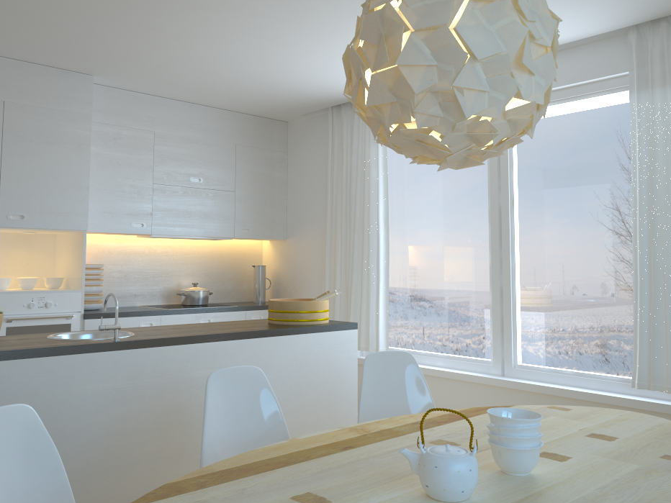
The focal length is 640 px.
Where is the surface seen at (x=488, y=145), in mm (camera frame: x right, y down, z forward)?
(436, -302, 1801)

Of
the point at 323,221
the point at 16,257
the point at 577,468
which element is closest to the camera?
the point at 577,468

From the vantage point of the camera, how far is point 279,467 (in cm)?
184

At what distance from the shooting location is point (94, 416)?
2.84 meters

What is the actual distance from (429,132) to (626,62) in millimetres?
2642

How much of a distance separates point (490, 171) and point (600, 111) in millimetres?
849

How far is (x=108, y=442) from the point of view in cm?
288

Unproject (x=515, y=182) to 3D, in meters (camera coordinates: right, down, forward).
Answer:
(1.26, -0.48, 4.42)

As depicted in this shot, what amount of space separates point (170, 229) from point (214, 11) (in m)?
2.27

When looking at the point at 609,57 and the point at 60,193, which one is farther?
the point at 60,193

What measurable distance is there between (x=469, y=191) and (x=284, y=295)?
225 centimetres

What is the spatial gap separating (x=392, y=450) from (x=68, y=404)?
1518mm

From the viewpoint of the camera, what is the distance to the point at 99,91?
489 cm

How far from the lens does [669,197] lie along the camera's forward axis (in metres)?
3.52

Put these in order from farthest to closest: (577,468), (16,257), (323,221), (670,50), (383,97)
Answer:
(323,221) > (16,257) > (670,50) > (577,468) > (383,97)

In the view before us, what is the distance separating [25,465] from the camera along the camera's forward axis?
184 centimetres

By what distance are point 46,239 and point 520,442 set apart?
4.30m

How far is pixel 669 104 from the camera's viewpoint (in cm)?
352

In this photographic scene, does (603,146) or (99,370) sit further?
(603,146)

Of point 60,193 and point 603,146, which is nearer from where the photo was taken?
point 603,146

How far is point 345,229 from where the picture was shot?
214 inches

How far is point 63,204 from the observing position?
14.8ft

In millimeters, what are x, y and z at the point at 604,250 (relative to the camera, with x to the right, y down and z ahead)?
(1668, -6, 3964)
